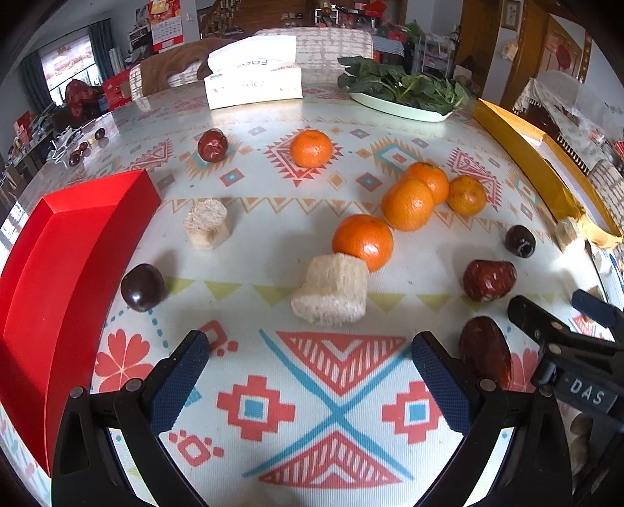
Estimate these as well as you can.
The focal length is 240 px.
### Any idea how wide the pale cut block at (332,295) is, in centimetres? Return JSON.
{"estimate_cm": 3.0}

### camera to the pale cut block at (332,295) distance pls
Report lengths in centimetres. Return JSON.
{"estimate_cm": 9.6}

